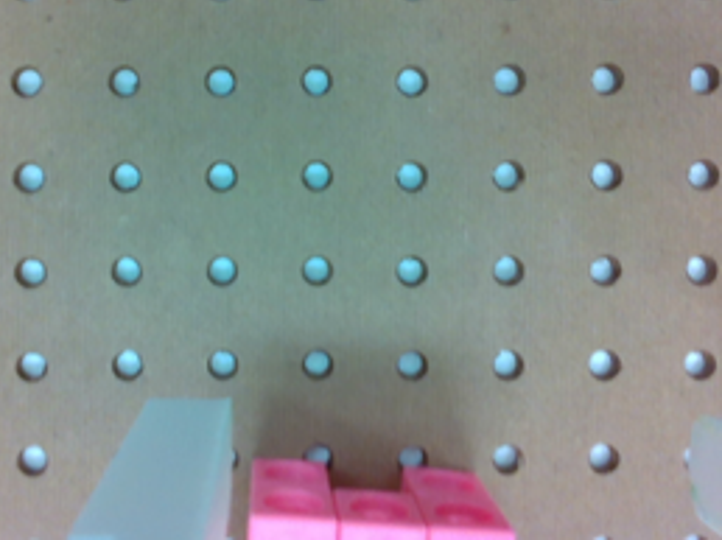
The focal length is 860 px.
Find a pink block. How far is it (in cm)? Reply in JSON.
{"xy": [292, 505], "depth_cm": 18.7}
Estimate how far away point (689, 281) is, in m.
0.21
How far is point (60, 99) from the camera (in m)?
0.21
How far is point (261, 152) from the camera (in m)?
0.21
